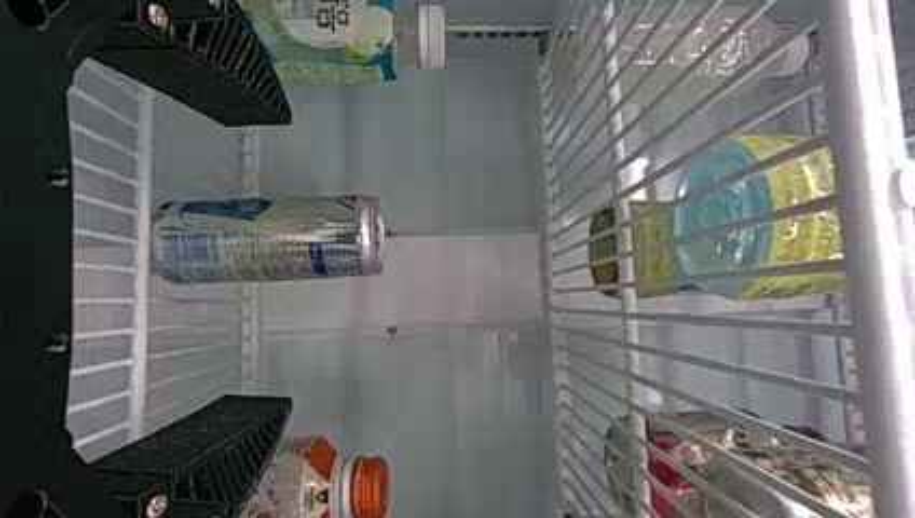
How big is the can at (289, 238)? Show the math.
Physical span: about 13.4 cm
Endpoints: (151, 241), (384, 236)
Apparent span = sqrt((384 - 151)^2 + (241 - 236)^2) = 233 px
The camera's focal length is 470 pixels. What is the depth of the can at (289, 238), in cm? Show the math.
Distance = focal length * physical span / apparent span = 470 * 13.4 / 233 = 27.0 cm
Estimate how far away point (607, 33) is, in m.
0.278
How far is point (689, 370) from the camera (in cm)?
46.4
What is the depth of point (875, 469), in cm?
10.8
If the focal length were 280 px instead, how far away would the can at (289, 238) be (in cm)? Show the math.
Distance = focal length * physical span / apparent span = 280 * 13.4 / 233 = 16.1 cm
